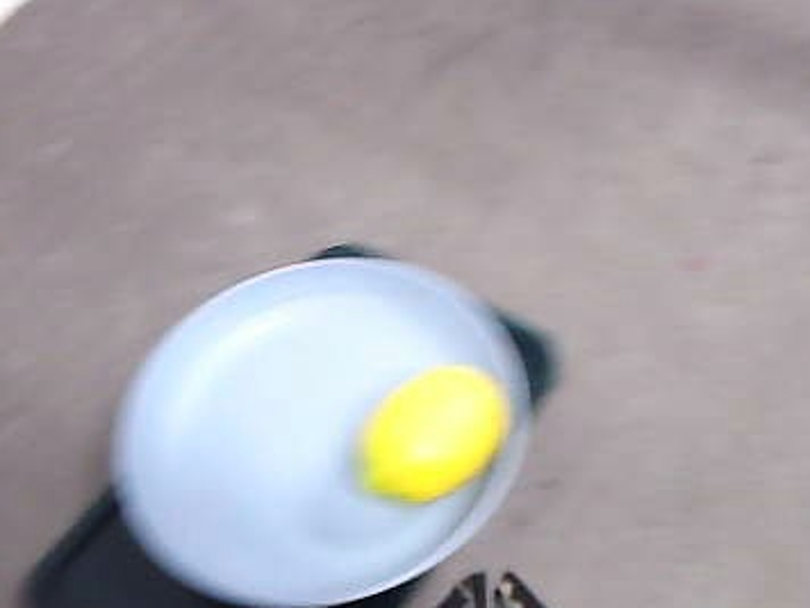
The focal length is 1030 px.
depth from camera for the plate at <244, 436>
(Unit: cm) 54.7 cm
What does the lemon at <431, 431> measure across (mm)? 56 mm
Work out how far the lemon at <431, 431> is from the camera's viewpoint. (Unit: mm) 483 mm
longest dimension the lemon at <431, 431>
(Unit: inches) 3.3 in
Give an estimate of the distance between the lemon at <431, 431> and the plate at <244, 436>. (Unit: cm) 12.1 cm
